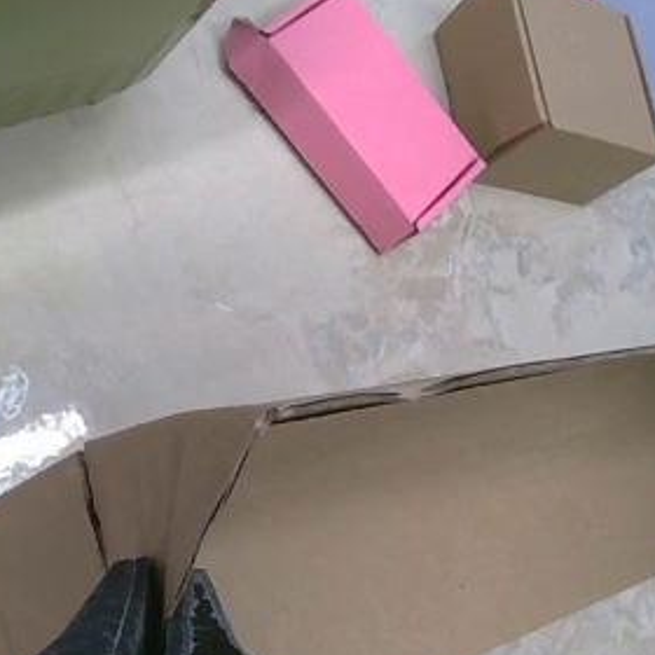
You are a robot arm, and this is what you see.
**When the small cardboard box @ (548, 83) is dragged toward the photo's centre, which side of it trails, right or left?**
right

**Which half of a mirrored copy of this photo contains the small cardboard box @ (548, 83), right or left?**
left

